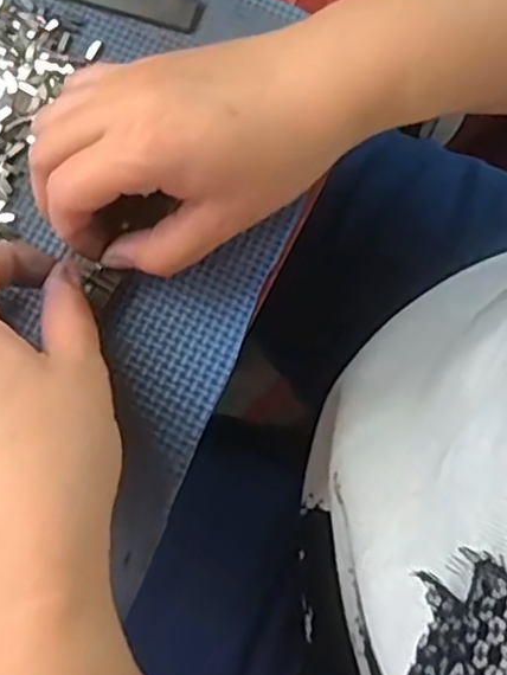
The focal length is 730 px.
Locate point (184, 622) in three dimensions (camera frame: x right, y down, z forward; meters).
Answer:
(-0.044, 0.161, 0.450)

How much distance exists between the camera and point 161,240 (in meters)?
0.276

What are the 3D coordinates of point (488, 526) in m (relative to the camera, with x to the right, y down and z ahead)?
(0.064, 0.051, 0.230)

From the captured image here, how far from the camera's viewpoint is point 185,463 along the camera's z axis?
11.90 inches

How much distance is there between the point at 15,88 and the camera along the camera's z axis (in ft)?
1.015

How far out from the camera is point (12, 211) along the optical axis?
0.307 meters

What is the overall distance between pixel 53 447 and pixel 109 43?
202mm

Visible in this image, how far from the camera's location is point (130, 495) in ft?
0.972

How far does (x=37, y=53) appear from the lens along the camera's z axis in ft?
1.031

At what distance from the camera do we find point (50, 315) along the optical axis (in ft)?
0.848

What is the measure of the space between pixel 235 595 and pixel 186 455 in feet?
0.617

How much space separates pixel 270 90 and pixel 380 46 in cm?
4.3

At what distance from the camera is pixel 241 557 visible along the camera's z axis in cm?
46.2

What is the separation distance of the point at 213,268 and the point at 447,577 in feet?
0.480

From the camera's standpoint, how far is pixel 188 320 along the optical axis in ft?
1.019

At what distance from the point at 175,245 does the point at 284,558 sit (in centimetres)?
25.5

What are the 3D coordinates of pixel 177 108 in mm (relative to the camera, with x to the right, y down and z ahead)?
(-27, -79, 241)

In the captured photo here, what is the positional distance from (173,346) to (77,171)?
0.289 feet
